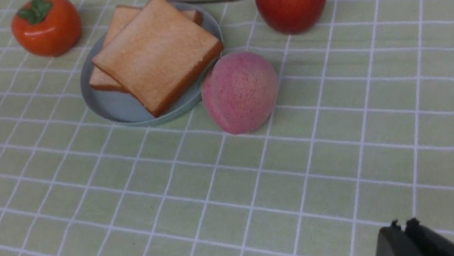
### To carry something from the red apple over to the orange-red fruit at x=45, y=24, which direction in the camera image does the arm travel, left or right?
Left

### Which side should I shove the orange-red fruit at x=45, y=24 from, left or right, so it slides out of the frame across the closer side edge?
Right

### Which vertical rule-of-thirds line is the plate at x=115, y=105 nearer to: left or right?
Left

